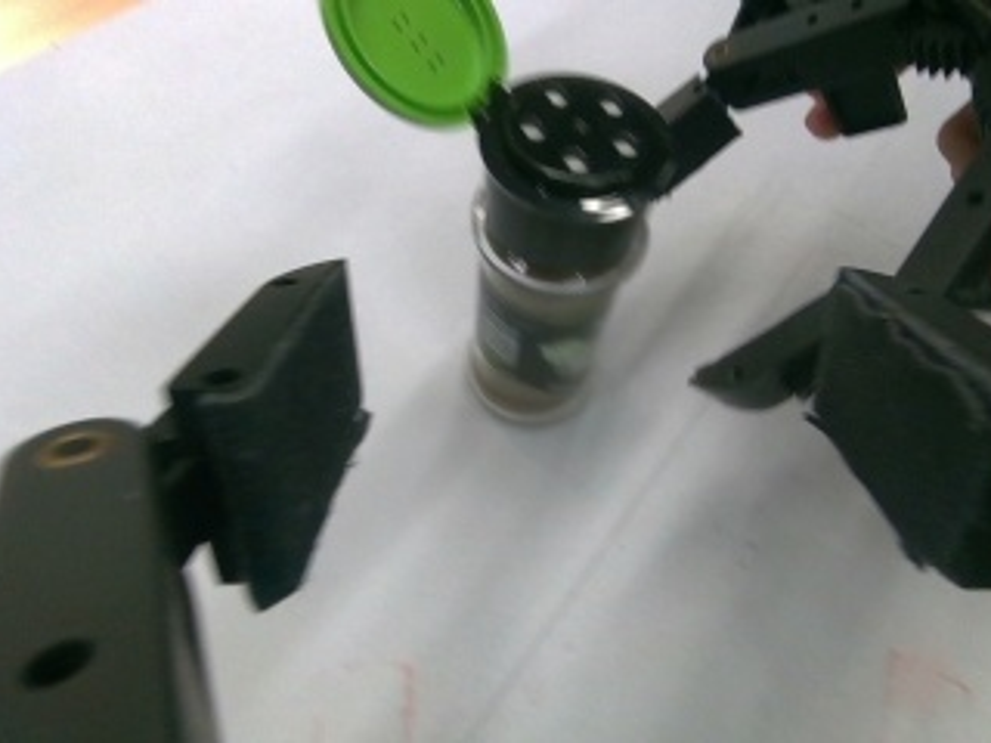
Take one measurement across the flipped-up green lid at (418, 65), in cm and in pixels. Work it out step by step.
Real span ≈ 3.3 cm
Opposite edges: (342, 65), (506, 65)
Span in the image = 506 - 342 = 164 px
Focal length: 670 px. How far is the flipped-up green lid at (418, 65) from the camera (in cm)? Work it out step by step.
Depth = focal length × real span / span in the image = 670 × 3.3 / 164 = 13.5 cm
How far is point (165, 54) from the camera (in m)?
0.281
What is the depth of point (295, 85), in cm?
28.1
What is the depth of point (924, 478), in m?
0.083
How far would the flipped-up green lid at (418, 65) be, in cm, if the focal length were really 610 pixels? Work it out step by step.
Depth = focal length × real span / span in the image = 610 × 3.3 / 164 = 12.3 cm
